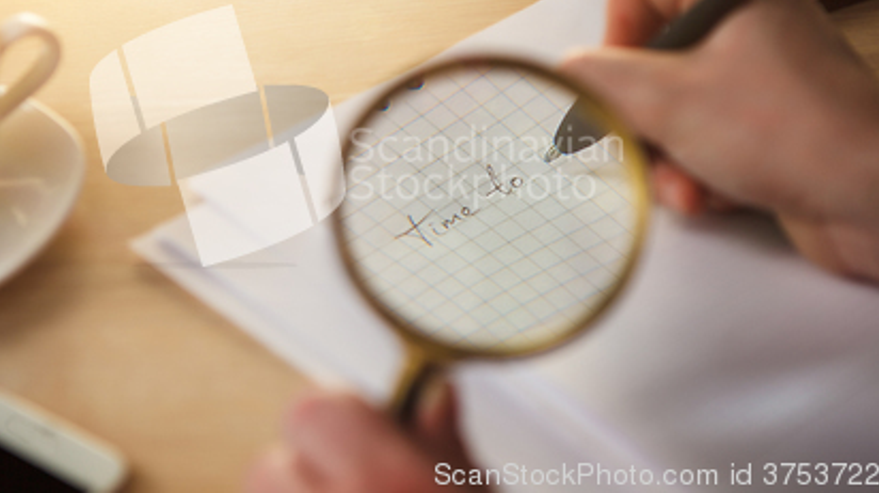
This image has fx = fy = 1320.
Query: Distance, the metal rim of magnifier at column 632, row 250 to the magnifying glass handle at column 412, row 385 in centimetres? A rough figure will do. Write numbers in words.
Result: Seven centimetres
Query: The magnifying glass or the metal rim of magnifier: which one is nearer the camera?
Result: The metal rim of magnifier
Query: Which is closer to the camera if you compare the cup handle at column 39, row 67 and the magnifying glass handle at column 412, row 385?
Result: The magnifying glass handle
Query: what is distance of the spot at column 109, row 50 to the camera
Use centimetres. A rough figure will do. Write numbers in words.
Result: Fifty-three centimetres
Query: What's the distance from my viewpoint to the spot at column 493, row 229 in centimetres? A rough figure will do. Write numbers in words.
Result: Forty-five centimetres
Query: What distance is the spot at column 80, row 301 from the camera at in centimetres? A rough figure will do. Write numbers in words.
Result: Forty-four centimetres
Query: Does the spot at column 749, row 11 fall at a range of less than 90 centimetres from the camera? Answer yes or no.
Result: Yes
